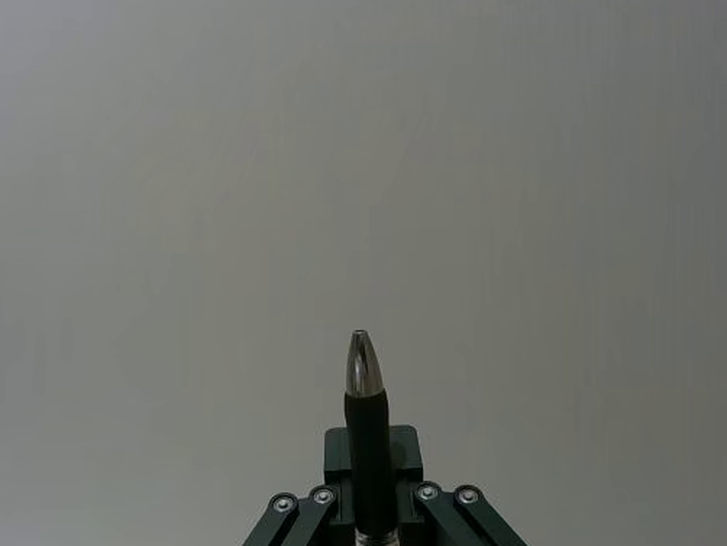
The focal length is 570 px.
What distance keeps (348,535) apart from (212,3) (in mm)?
275

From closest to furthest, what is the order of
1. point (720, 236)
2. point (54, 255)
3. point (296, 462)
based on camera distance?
1. point (720, 236)
2. point (296, 462)
3. point (54, 255)

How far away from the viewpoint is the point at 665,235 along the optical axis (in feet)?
0.79

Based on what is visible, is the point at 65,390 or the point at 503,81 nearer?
the point at 503,81

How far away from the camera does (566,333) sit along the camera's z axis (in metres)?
0.27

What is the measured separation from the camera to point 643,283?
25.0 cm

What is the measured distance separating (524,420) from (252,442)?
0.18m

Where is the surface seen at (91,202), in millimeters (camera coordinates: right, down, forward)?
(-180, -47, 374)

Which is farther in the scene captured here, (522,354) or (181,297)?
(181,297)

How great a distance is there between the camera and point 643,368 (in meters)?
0.26

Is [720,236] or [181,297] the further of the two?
[181,297]

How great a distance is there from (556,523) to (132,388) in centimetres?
29.0

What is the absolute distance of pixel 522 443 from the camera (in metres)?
0.29

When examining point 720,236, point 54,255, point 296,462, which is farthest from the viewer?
point 54,255

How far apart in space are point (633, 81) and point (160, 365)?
32.5 centimetres

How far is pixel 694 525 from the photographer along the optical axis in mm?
268

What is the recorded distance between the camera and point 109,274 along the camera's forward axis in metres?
0.38

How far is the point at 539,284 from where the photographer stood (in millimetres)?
268

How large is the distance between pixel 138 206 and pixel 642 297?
29.1 cm

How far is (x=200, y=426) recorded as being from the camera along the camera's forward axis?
1.267 feet

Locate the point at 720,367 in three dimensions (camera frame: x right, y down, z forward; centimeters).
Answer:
(15.4, 4.1, 24.5)

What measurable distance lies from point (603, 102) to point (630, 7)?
3.6cm

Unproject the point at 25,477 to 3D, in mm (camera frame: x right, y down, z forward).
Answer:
(-294, 178, 488)
